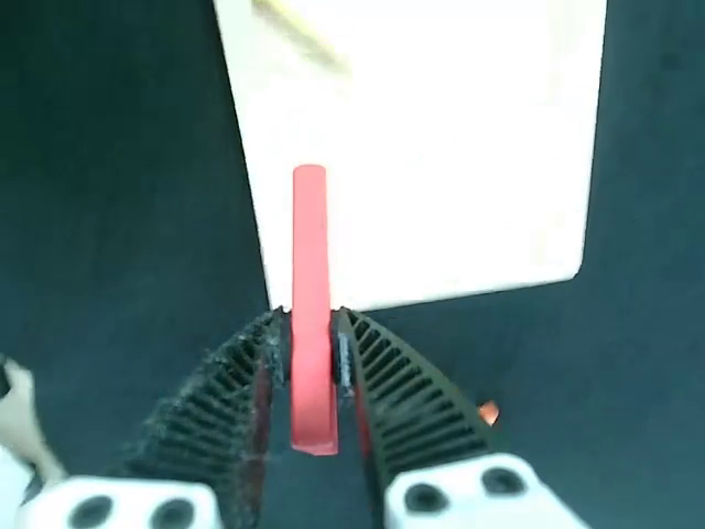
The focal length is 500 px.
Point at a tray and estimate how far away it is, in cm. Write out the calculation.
Position in the image: (464, 153)
Opposite edges: (245, 155), (592, 155)
Span in pixels = 592 − 245 = 347 px
Actual span ≈ 13.0 cm
Distance = focal length × actual span ÷ span in pixels = 500 × 13.0 ÷ 347 = 18.7 cm
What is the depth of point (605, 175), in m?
0.20
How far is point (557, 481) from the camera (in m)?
0.26
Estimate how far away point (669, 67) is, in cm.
18.3
